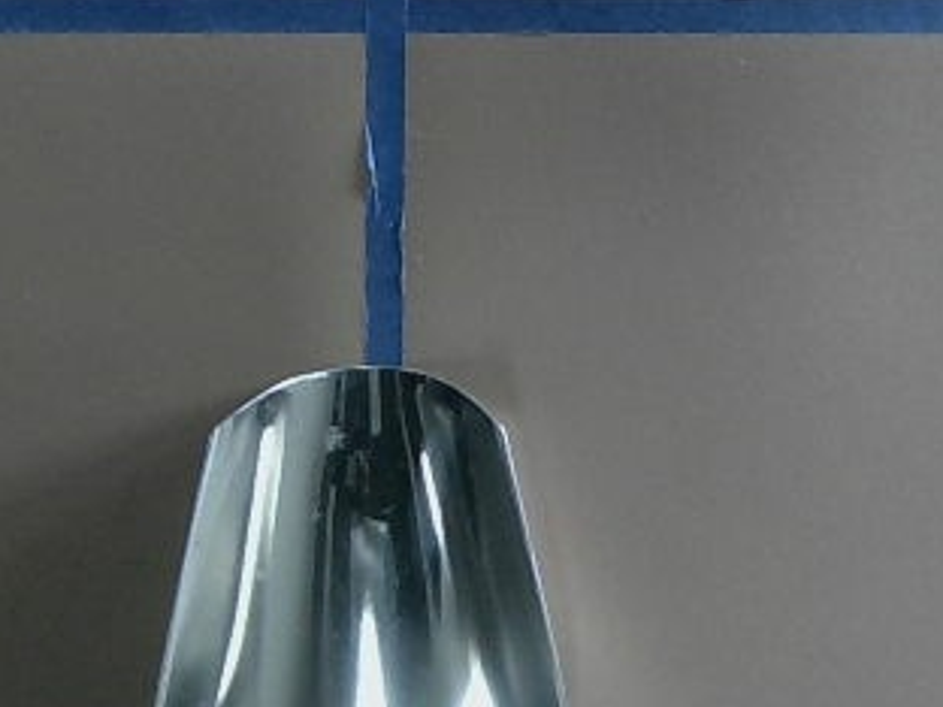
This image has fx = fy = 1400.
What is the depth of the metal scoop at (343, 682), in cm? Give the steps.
Real span ≈ 9.2 cm
Edge pixels: (161, 682), (557, 682)
Span in the image = 557 − 161 = 396 px
Depth = focal length × real span ÷ span in the image = 1400 × 9.2 ÷ 396 = 32.5 cm
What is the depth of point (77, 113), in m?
0.352
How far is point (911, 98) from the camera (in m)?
0.355
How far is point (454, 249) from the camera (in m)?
0.353
